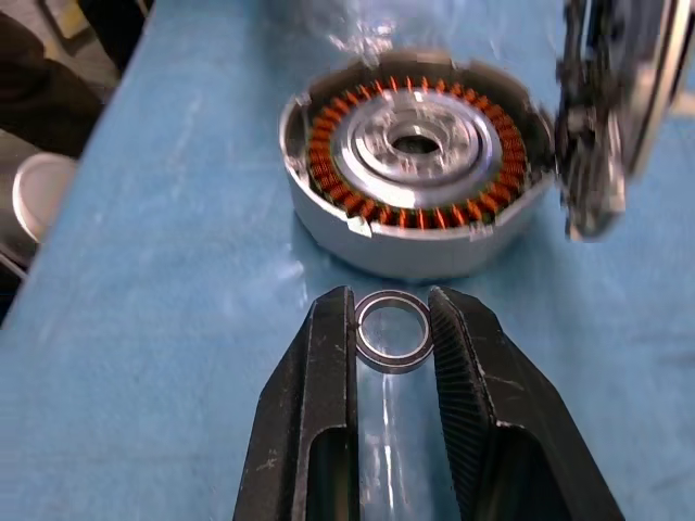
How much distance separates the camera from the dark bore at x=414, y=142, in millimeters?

~150 mm.

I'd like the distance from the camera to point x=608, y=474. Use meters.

~0.113 m.

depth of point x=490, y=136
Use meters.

~0.144 m.

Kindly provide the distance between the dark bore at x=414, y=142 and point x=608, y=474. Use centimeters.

~11.5 cm.

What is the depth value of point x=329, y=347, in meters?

~0.072 m.

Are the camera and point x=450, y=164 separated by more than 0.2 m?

No.

